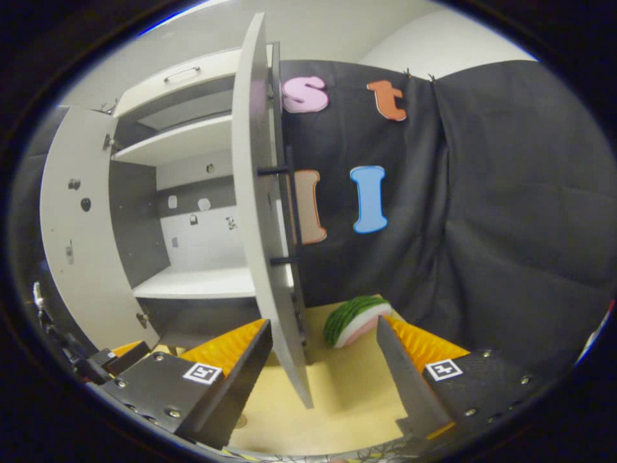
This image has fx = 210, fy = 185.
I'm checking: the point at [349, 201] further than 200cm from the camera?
No.
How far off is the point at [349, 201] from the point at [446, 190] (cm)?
~45cm.
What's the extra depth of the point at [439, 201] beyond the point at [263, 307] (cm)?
~57cm.
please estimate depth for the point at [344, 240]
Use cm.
~80cm.
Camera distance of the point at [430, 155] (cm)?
~69cm.
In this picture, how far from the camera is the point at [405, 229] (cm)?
~78cm.
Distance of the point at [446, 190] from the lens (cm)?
~73cm.
